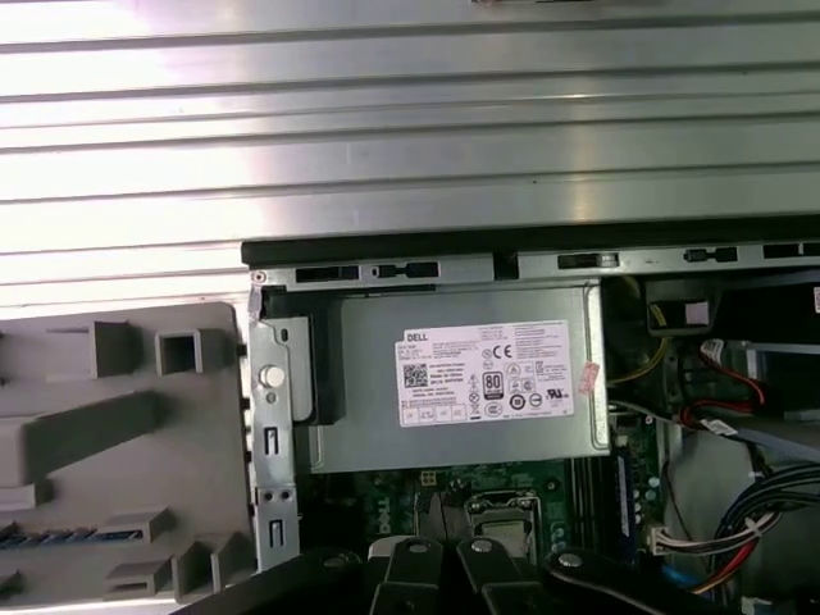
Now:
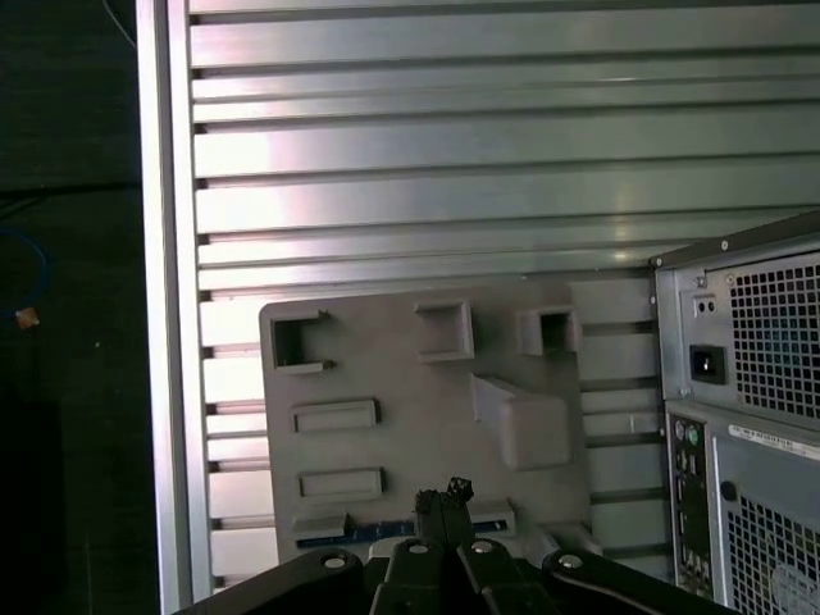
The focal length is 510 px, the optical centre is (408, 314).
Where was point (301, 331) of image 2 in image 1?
out of view
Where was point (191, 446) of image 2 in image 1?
out of view
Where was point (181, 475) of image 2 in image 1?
out of view
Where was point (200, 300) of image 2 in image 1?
out of view
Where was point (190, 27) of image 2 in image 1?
out of view
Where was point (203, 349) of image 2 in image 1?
out of view
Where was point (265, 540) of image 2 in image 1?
out of view
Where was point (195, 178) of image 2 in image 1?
out of view
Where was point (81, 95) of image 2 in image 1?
out of view
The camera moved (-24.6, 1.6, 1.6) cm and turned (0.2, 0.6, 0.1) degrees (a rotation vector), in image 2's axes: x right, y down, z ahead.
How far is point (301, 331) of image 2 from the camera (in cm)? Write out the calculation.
Same point in image 1: out of view, so can't triangulate
Depth by eye ~ 34.8 cm
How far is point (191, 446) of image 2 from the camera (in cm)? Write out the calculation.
Same point in image 1: out of view, so can't triangulate
Depth by eye ~ 35.0 cm
